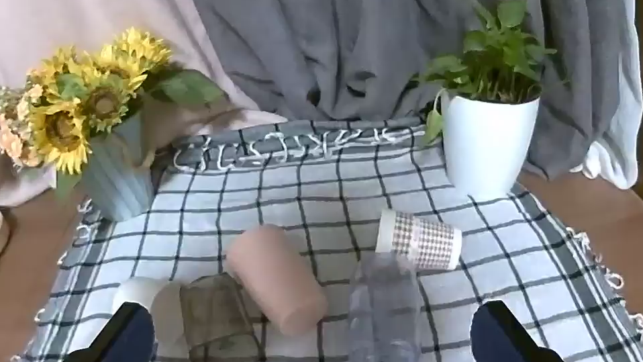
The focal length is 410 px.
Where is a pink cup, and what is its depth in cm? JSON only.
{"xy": [266, 262], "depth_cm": 41.9}
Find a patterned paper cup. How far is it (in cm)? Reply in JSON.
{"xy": [430, 244], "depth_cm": 43.7}
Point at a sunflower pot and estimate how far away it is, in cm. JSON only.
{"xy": [117, 178], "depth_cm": 56.4}
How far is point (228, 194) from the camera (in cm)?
64.4
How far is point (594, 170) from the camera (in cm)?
57.3
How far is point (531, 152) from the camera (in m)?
0.60
